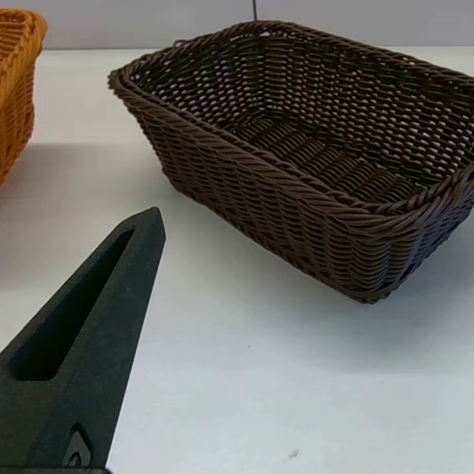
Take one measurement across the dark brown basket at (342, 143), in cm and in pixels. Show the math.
Physical size: about 21.1 cm
Edge pixels: (241, 231), (358, 43)
Size in the image = sqrt((358 - 241)^2 + (231 - 43)^2) = 221 px
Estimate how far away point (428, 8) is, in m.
0.716
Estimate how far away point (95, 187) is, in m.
0.522
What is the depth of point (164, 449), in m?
0.311
